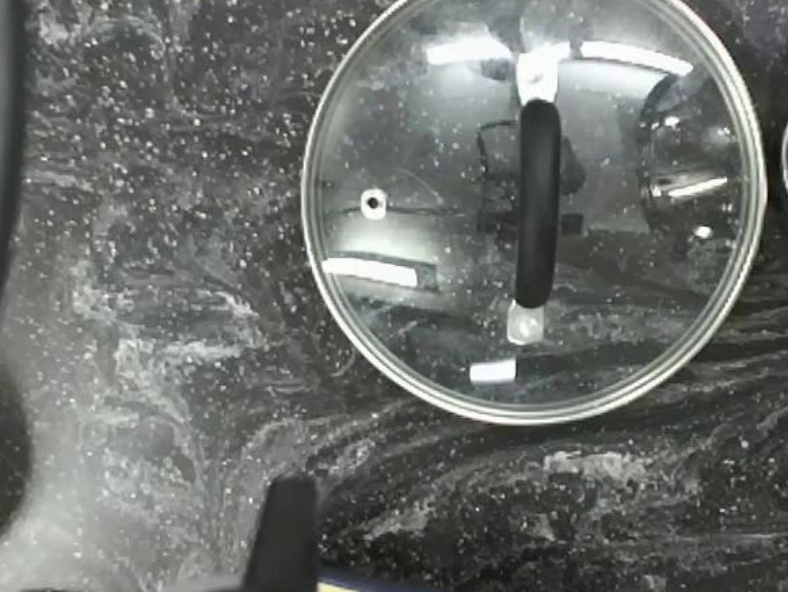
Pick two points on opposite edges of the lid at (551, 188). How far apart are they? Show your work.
Real span: about 17.0 cm
Edges: (303, 188), (764, 188)
Apparent span = 764 - 303 = 461 px
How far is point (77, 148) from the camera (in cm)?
38.5
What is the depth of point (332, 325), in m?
0.39
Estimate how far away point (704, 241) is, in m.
0.37
